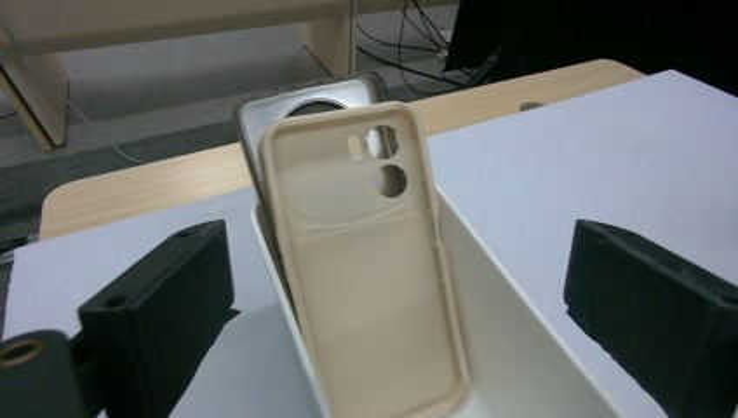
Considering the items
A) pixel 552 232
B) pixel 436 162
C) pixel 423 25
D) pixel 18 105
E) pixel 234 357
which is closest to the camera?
pixel 234 357

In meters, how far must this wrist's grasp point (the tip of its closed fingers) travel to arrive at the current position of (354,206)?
0.09

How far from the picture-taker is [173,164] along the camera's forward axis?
383mm

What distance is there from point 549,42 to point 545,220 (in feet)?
4.06

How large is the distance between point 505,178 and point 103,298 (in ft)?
1.15

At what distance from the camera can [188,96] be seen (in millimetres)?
1688

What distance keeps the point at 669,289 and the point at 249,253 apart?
26.2 centimetres

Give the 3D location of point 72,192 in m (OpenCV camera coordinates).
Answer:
(-0.277, -0.016, 0.350)

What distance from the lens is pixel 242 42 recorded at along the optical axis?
211.2 cm

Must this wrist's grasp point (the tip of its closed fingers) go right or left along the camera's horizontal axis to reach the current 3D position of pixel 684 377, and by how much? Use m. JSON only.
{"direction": "right", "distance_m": 0.046}

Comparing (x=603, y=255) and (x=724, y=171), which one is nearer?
(x=603, y=255)

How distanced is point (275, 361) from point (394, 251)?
0.10 m

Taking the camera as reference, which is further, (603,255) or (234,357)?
(234,357)

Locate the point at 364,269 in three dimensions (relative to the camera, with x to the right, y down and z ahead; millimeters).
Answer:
(-2, 31, 199)

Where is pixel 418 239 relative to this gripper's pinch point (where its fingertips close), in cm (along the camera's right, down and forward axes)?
(1.8, 0.9, 9.2)

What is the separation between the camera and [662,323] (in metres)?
0.07

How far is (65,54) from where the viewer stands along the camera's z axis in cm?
188.6

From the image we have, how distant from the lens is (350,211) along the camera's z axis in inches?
7.75

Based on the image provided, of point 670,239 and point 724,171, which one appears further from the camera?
point 724,171

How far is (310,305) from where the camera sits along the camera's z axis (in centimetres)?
19.3

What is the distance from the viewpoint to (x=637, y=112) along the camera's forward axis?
1.515 ft

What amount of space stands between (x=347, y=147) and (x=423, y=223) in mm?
59

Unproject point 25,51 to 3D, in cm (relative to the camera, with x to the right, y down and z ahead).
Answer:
(-111.8, -51.4, 122.3)

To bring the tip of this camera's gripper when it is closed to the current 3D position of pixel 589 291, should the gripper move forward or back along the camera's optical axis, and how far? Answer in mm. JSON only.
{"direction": "back", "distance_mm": 24}

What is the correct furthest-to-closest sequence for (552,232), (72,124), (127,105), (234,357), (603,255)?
(127,105) > (72,124) > (552,232) > (234,357) > (603,255)

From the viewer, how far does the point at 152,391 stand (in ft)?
0.20

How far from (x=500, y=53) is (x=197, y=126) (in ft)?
4.01
